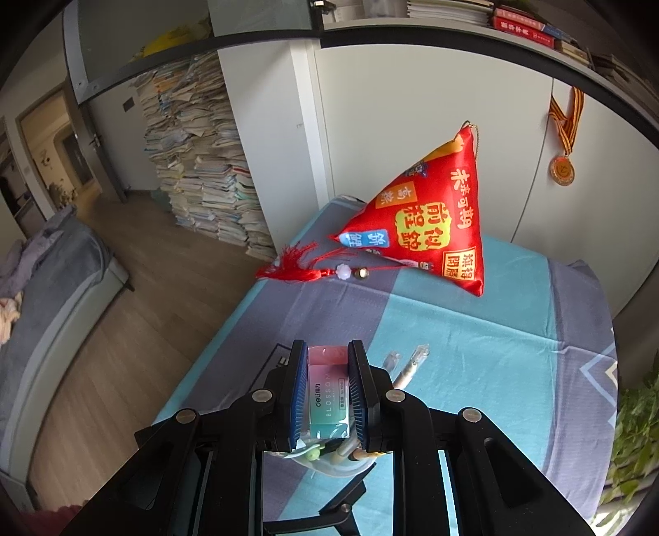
**Locate a pink-and-teal eraser and estimate the distance from the camera (m). If something is missing from the image, reply "n/a".**
[328, 396], 0.111 m

**I need the actual distance from the point at [412, 429] to the point at [284, 403], not the on-screen one. In m, please.**
The distance from the point at [412, 429] to the point at [284, 403] is 0.042 m.

**Find the red triangular pouch. Give the pixel, then the depth in m. If something is missing from the image, reply "n/a".**
[428, 223], 0.257 m

**The point at [209, 351] further away than the point at [183, 109]? Return a boolean.**
false

